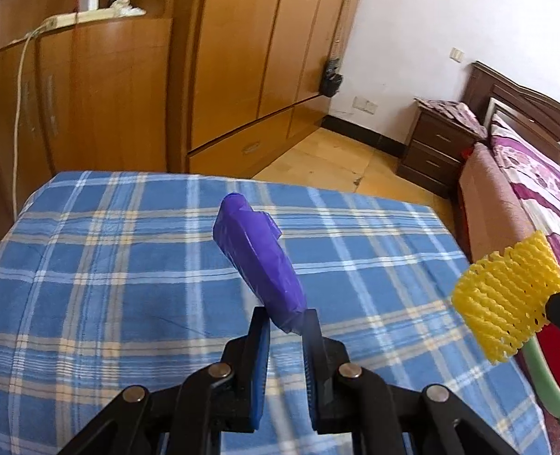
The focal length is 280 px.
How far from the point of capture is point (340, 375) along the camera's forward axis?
7.3 centimetres

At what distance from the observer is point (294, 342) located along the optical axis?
20.3 cm

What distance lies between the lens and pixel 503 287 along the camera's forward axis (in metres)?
0.121

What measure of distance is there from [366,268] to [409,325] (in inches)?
2.93

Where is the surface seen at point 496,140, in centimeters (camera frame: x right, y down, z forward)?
(136.5, -58.4, 136.1)

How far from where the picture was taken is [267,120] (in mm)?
1190

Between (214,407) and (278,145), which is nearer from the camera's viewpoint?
(214,407)

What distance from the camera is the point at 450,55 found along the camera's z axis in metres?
1.447

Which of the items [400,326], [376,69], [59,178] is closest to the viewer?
[400,326]

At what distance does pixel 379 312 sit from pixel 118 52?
2.347ft

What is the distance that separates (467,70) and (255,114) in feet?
5.255

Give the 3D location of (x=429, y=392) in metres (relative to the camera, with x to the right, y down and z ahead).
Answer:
(0.040, 0.044, 0.059)

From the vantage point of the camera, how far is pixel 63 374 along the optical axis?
0.448 ft

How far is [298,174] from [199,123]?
0.833 metres

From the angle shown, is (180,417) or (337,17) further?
(337,17)

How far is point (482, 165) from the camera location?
1235mm

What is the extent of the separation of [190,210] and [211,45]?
598 mm

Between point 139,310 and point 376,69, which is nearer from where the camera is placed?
point 139,310

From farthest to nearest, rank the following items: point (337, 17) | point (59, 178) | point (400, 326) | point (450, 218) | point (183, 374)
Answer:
point (450, 218), point (337, 17), point (59, 178), point (400, 326), point (183, 374)

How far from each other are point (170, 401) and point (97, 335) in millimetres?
151

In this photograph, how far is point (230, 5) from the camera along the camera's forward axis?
1.971ft

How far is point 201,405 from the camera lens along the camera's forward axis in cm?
6.0

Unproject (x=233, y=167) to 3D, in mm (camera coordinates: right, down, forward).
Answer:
(-186, -241, 1118)
